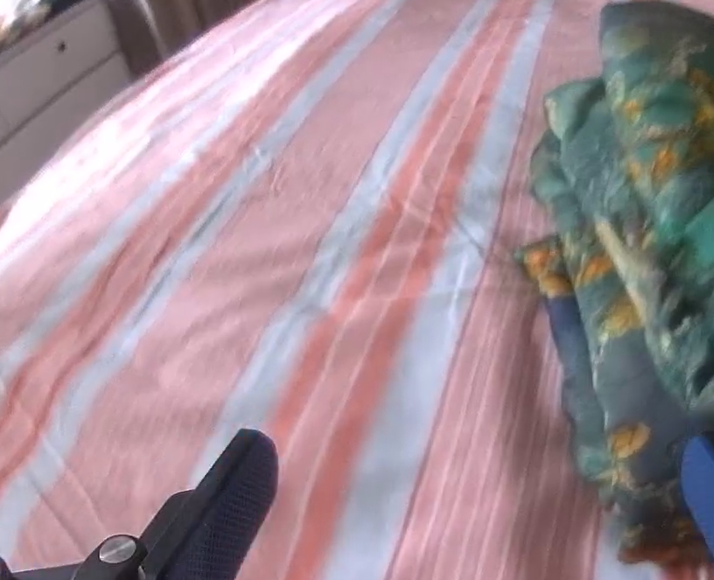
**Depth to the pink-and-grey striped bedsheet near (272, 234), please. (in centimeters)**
33.6 centimeters.

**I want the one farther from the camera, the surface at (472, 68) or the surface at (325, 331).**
The surface at (472, 68).

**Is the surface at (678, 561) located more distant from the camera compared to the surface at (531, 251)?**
No.

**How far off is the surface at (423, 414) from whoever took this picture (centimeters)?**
22.2 centimeters.

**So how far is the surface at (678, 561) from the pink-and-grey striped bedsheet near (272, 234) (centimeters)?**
28.1 centimeters.

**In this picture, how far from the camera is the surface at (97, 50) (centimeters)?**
159.8 centimeters.

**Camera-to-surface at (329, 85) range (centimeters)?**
48.0 centimeters.

